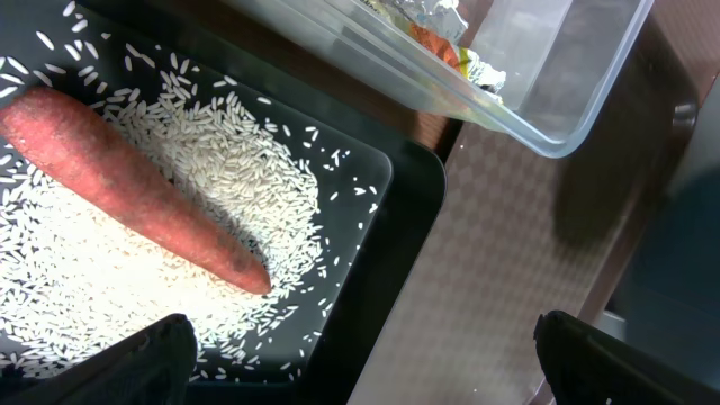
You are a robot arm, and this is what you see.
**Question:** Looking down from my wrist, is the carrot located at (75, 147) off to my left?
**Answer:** yes

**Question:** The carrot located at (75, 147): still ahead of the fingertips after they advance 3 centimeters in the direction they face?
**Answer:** yes

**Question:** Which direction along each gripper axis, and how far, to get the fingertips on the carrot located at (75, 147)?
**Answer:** left 10.1 centimeters, then up 3.3 centimeters, then forward 5.3 centimeters

